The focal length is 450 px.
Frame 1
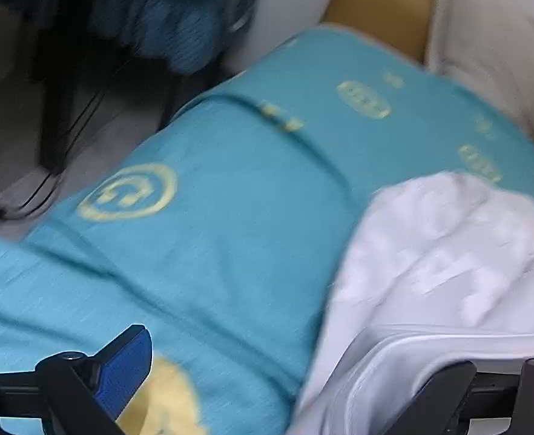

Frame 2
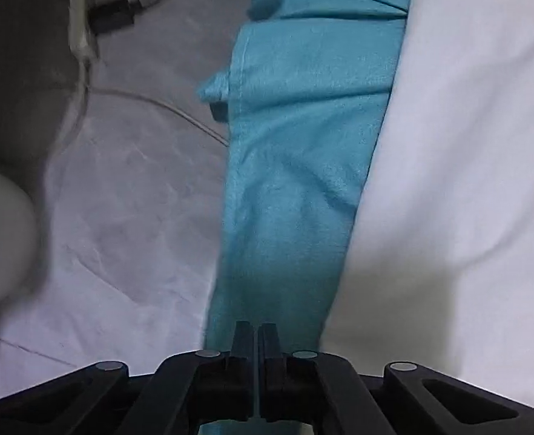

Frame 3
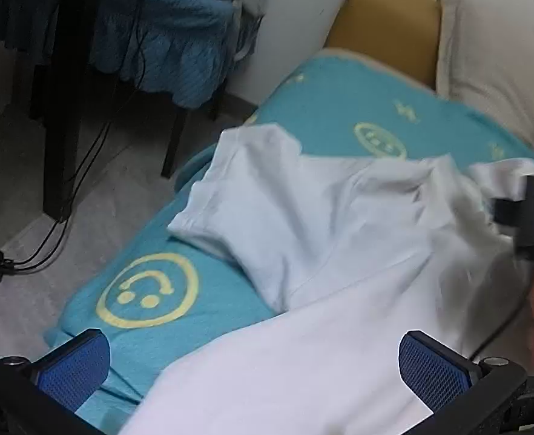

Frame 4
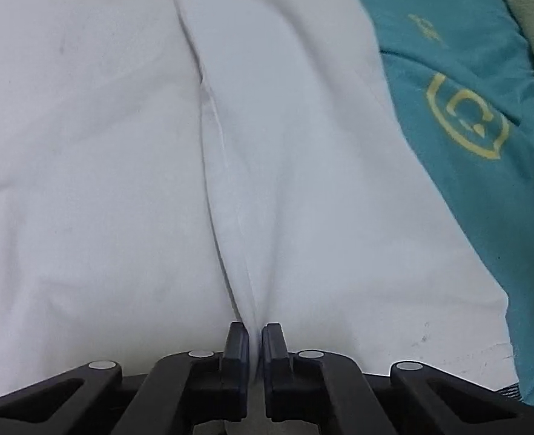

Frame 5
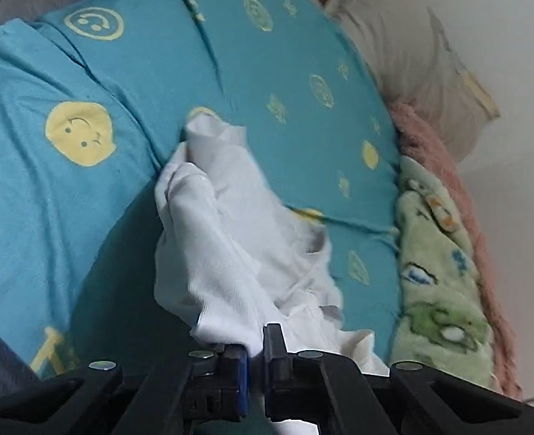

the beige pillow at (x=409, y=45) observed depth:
114.7 cm
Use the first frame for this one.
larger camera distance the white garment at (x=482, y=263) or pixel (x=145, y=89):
pixel (x=145, y=89)
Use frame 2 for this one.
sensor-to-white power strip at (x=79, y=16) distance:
62.9 cm
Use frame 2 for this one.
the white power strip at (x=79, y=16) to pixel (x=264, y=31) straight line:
53.4 cm
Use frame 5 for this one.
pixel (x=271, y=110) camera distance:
68.0 cm
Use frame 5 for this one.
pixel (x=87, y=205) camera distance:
35.6 cm
